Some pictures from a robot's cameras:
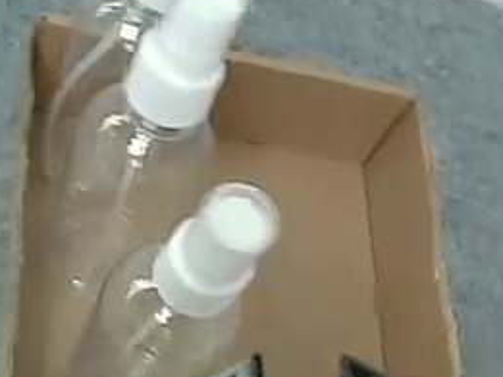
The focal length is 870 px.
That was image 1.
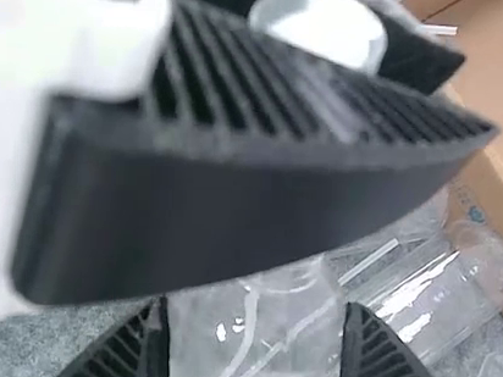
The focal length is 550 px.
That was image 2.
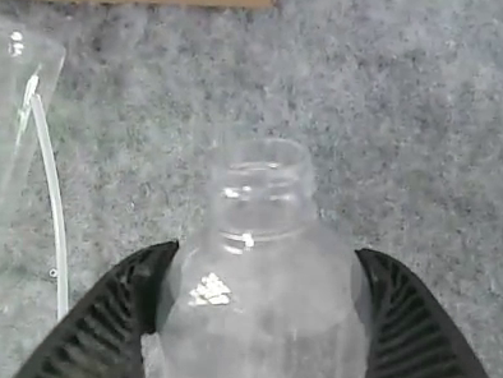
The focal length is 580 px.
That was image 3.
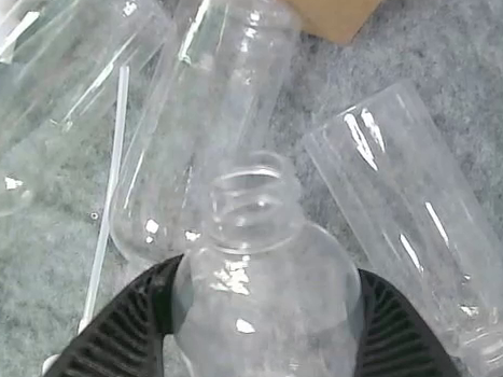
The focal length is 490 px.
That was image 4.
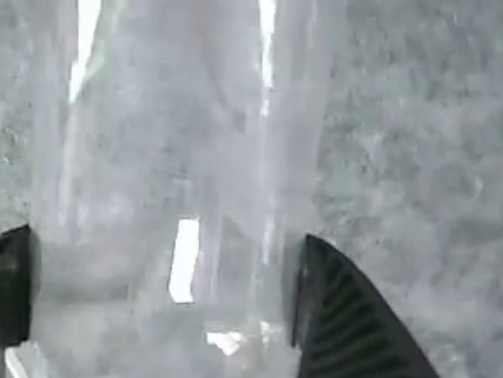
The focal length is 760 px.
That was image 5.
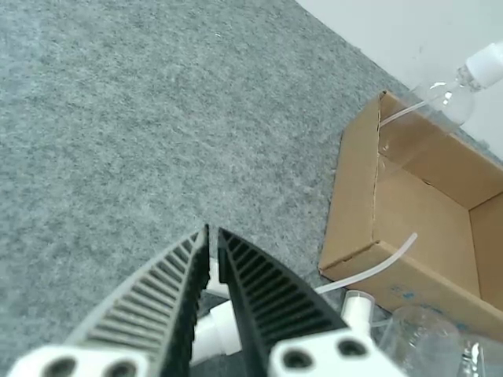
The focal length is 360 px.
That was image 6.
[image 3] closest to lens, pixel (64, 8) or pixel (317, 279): Pixel (317, 279)
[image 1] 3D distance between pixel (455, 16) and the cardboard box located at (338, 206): 16.0cm
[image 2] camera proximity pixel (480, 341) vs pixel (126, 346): Pixel (126, 346)
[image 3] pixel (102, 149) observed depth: 19.5cm
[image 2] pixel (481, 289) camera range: 25.4cm
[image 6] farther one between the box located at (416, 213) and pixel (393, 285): The box located at (416, 213)
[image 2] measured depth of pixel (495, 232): 22.9cm
